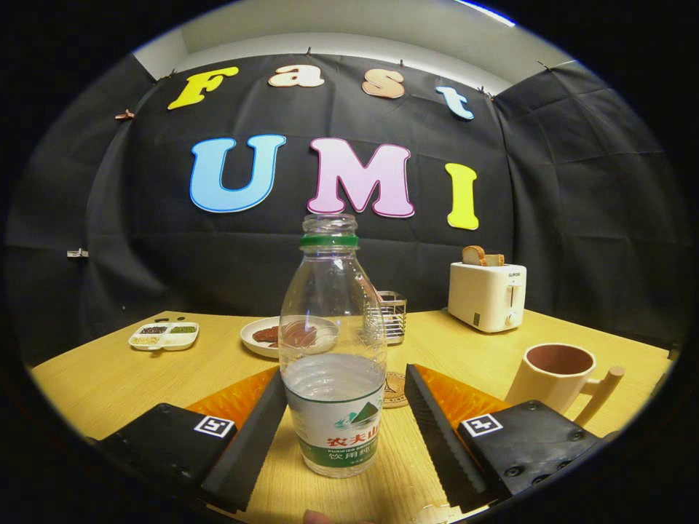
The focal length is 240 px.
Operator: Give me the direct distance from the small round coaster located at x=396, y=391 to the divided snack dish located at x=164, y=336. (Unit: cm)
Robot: Straight-line distance, the small round coaster located at x=396, y=391 to the divided snack dish located at x=164, y=336: 45.7 cm.
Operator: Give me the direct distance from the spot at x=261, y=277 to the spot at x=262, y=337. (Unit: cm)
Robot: Straight-line distance, the spot at x=261, y=277 to the spot at x=262, y=337: 25.4 cm.
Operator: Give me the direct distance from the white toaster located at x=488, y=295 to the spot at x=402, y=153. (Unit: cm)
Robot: Straight-line distance, the white toaster located at x=488, y=295 to the spot at x=402, y=153: 61.3 cm.
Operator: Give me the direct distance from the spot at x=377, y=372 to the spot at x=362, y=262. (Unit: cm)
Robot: Straight-line distance, the spot at x=377, y=372 to the spot at x=362, y=262: 59.4 cm.
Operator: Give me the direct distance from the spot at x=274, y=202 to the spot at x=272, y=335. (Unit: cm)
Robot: Straight-line distance, the spot at x=274, y=202 to the spot at x=272, y=335: 42.6 cm.
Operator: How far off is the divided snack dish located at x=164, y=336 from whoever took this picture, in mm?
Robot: The divided snack dish located at x=164, y=336 is at a depth of 359 mm.
